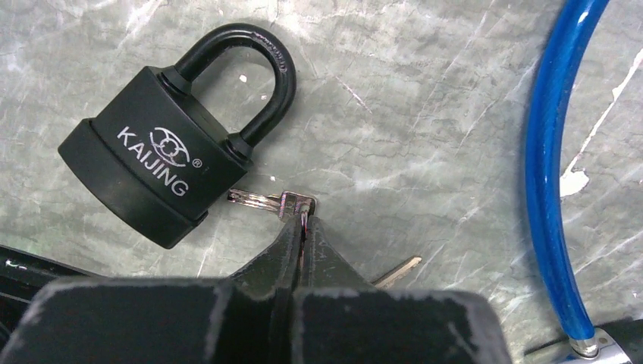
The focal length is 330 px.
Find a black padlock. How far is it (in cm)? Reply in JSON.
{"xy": [152, 155], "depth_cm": 11.9}
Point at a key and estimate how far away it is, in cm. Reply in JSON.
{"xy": [284, 205], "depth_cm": 15.2}
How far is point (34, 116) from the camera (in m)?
0.140
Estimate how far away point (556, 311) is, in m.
0.154
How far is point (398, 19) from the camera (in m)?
0.128
